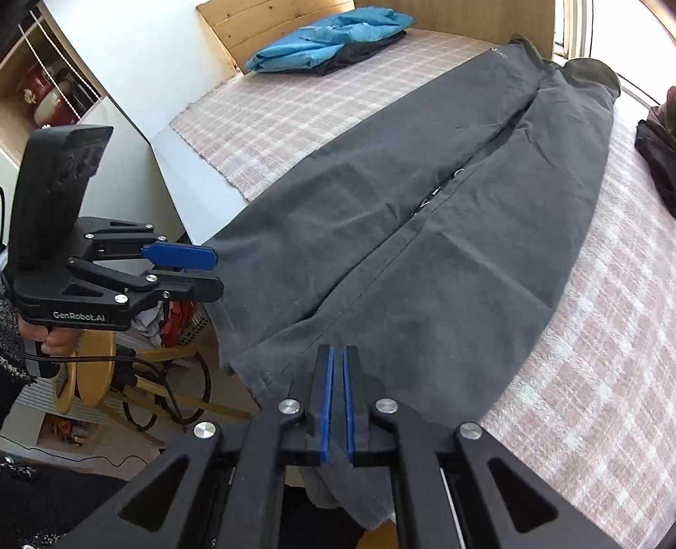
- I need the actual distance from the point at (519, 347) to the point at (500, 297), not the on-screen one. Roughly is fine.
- About 4 centimetres.
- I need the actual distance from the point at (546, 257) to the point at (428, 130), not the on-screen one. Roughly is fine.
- About 18 centimetres.
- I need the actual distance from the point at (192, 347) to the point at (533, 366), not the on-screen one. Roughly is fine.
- About 123 centimetres.
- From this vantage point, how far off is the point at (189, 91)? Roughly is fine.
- About 53 centimetres.
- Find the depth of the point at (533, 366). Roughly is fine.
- About 15 centimetres.
